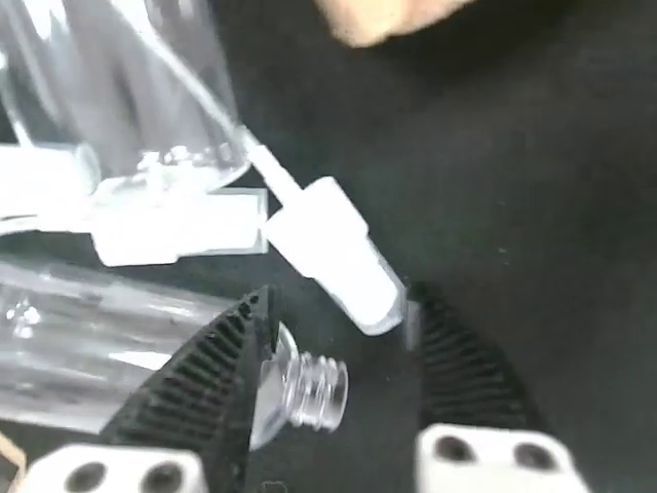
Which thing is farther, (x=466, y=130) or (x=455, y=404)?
(x=466, y=130)

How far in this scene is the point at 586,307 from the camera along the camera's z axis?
16.9cm

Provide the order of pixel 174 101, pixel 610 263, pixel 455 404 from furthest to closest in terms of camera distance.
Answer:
pixel 610 263 → pixel 174 101 → pixel 455 404

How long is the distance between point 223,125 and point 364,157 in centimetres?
4.2

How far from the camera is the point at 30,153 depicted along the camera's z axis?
0.120 meters

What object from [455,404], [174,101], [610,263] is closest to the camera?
[455,404]

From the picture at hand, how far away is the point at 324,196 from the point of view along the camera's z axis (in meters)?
0.125

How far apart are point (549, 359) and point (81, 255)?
0.548ft

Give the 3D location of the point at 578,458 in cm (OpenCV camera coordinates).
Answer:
(11.0, 9.4, 20.2)

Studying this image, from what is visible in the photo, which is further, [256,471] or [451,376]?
[256,471]

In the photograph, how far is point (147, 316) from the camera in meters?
0.147

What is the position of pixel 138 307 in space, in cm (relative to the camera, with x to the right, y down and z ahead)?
(-5.8, 2.1, 14.6)

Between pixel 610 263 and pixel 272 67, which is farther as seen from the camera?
pixel 610 263

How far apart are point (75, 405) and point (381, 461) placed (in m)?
0.116

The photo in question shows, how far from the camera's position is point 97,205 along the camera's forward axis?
0.127 meters

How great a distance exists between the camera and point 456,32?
125 mm

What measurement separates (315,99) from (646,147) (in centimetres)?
10.4

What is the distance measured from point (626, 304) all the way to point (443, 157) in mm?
92

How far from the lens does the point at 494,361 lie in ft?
0.328

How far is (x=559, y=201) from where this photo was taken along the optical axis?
0.150 metres

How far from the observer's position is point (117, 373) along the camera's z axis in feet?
0.502

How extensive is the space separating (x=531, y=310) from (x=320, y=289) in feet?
0.252

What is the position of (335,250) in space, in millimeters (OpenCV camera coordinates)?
(3, 2, 129)
